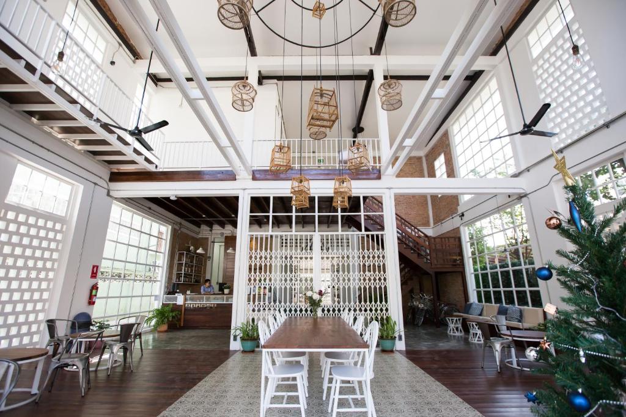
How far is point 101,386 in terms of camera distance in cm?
337

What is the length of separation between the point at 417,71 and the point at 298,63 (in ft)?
10.2

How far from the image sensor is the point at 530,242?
595 cm

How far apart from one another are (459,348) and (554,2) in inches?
260

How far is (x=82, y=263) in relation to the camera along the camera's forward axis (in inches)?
218

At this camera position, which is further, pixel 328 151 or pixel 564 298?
pixel 328 151

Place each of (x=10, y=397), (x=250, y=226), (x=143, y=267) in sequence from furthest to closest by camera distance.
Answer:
(x=250, y=226) → (x=143, y=267) → (x=10, y=397)

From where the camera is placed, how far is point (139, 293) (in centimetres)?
757

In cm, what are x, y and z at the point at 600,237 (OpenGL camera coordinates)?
(148, -15, -147)

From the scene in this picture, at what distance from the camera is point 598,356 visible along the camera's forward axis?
1.35 m

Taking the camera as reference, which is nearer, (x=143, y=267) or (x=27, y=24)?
(x=27, y=24)

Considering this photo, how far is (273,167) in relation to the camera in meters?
4.23

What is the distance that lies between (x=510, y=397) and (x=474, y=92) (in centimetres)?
742

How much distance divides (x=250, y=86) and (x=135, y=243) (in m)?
5.77

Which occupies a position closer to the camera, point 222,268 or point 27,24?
point 27,24

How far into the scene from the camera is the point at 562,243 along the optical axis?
5.09 m

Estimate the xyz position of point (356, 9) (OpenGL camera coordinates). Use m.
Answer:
(0.91, 4.14, -5.89)

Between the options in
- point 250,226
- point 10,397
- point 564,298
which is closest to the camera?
point 564,298

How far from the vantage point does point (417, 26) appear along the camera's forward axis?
20.6 feet

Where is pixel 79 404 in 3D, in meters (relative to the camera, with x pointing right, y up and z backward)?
(-2.34, -1.97, -2.84)

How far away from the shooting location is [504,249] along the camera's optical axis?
6824mm

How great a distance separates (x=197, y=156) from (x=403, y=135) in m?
4.98

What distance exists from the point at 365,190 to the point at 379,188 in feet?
1.05
